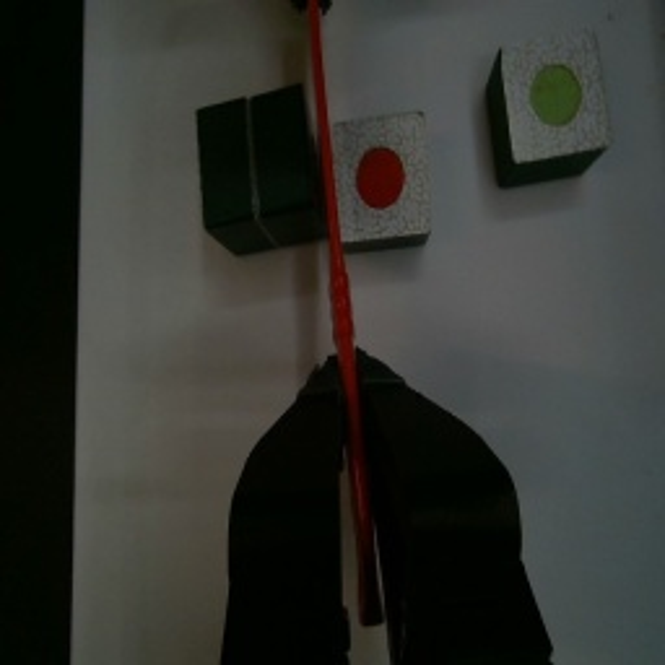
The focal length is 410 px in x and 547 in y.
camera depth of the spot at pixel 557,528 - 16.0 cm
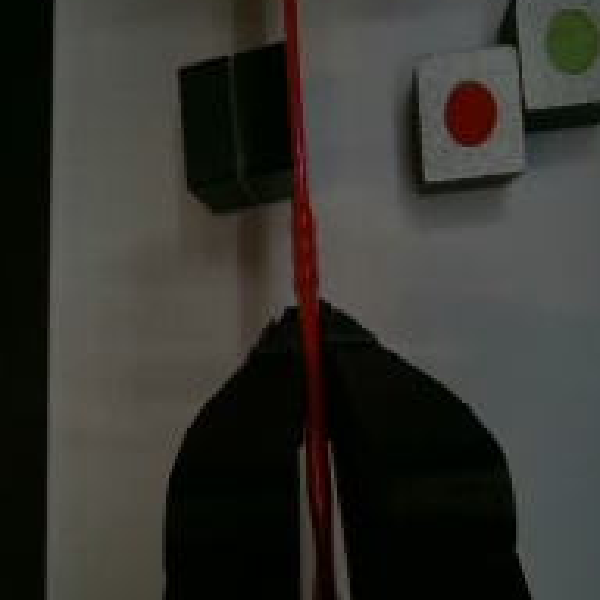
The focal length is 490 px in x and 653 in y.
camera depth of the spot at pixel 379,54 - 21.0 cm
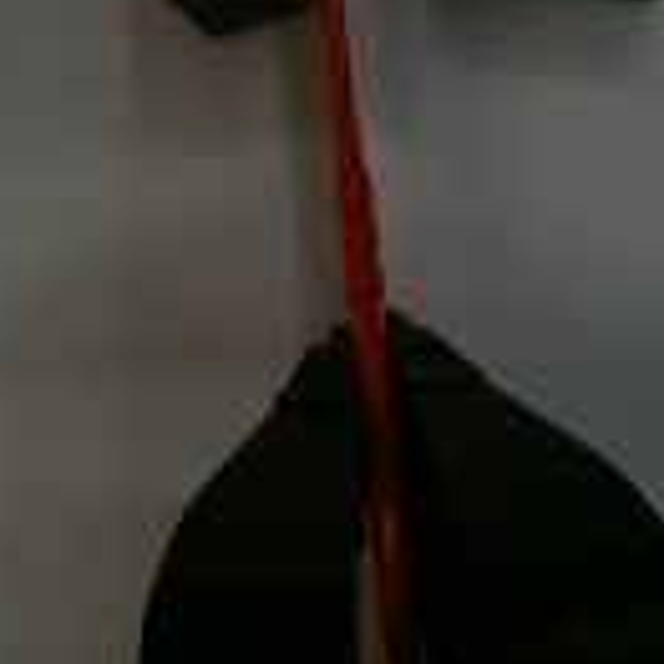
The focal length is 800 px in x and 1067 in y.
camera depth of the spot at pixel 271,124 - 15.3 cm
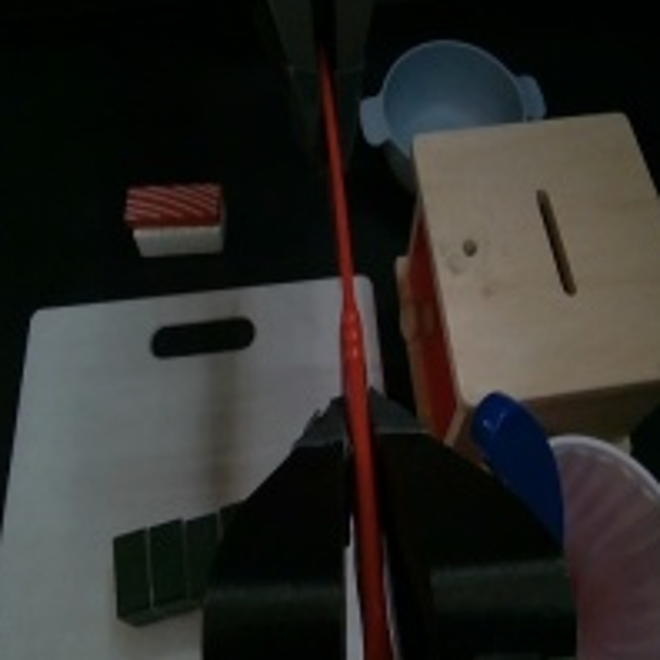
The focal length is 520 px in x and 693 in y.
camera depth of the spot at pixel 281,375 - 38.7 cm
